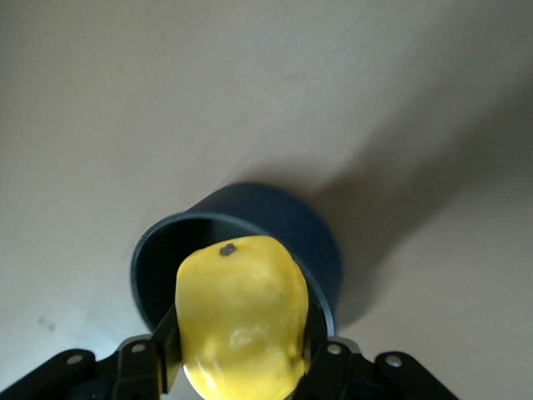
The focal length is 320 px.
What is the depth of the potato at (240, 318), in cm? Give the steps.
Real size ≈ 5.4 cm
Opposite edges: (177, 319), (307, 317)
Size in the image = √((307 - 177)² + (319 - 317)²) = 130 px
Depth = focal length · real size / size in the image = 320 · 5.4 / 130 = 13.3 cm
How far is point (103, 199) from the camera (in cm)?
37.6
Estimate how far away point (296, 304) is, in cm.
13.2
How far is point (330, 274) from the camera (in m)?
0.246
